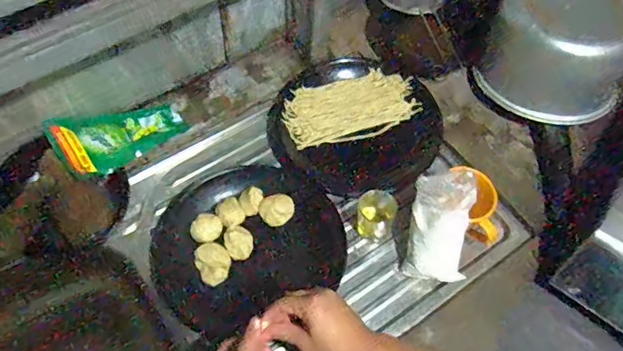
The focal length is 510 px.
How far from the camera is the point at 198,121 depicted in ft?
2.707

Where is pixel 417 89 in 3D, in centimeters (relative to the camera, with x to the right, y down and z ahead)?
(17.3, -14.0, 83.5)

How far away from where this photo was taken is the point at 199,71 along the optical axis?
797 millimetres

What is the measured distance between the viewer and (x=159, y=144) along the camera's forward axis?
2.574ft

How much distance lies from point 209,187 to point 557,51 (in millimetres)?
539

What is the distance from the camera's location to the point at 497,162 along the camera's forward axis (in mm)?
801

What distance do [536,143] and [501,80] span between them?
113 millimetres

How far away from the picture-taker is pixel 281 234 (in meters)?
0.715

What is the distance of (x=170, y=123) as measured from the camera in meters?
0.803

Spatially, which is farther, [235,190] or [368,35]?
[368,35]

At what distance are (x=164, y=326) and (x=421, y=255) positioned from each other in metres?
0.343

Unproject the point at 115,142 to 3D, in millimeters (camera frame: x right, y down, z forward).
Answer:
(-283, -47, 741)

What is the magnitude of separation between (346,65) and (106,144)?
396mm

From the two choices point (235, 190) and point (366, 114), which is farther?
point (366, 114)

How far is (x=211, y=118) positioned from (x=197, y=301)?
1.008 feet

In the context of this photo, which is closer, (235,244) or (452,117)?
(235,244)

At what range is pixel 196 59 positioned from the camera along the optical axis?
78.7 centimetres

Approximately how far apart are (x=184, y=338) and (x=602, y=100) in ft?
2.109

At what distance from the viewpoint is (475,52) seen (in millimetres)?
821

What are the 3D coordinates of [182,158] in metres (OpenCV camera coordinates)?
(-0.204, -0.026, 0.810)

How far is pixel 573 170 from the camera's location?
30.09 inches
